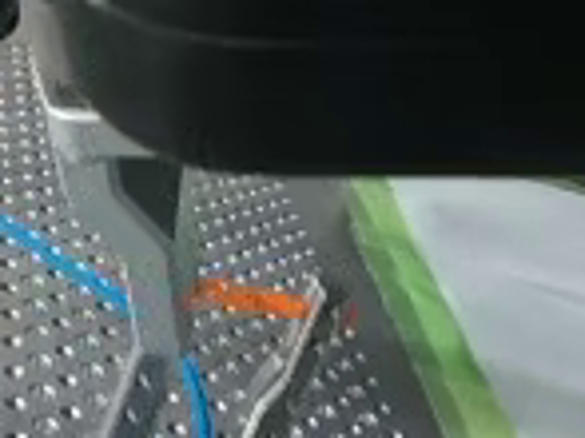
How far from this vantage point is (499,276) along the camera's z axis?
722 mm

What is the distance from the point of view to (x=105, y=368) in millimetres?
468

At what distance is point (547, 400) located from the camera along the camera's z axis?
593mm

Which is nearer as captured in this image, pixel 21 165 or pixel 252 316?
pixel 252 316

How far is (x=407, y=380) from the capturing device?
1.805ft

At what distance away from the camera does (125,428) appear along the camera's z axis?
0.668ft

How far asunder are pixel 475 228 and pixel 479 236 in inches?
0.54

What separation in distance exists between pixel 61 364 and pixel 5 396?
3.5 centimetres

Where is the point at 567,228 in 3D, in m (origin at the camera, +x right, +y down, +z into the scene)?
(0.196, 0.007, 0.859)

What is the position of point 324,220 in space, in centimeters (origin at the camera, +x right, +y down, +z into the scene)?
(1.8, 0.1, 68.8)

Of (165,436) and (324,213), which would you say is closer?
(165,436)

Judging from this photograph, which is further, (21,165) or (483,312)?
(483,312)

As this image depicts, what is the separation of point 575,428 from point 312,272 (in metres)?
0.15

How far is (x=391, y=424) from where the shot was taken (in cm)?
51.0

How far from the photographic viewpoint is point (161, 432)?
0.44 m

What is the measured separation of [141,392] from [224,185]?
18.90 inches

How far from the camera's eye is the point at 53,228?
1.831ft

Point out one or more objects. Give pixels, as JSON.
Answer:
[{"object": "clip", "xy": [248, 296]}]
